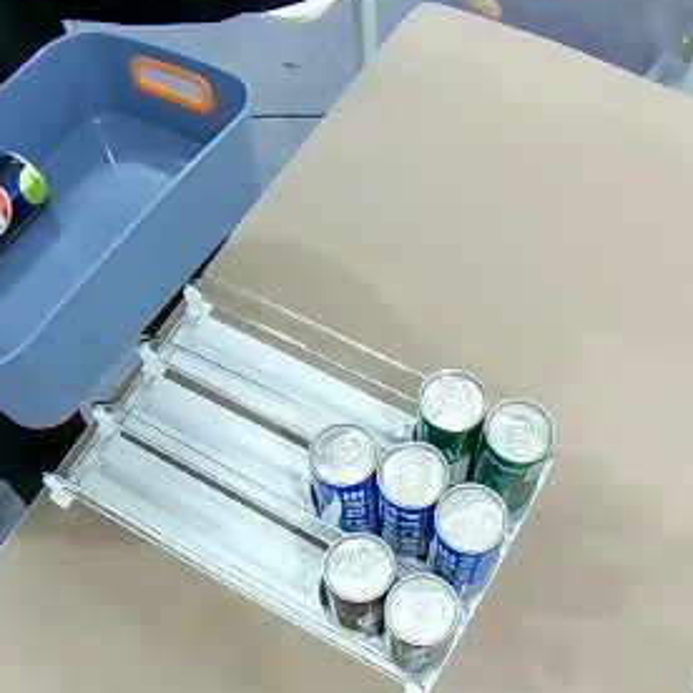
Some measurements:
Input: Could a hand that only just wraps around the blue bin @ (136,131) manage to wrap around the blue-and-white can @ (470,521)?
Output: yes
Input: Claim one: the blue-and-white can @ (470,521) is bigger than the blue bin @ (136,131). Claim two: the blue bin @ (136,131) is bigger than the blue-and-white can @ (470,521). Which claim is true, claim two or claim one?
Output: claim two
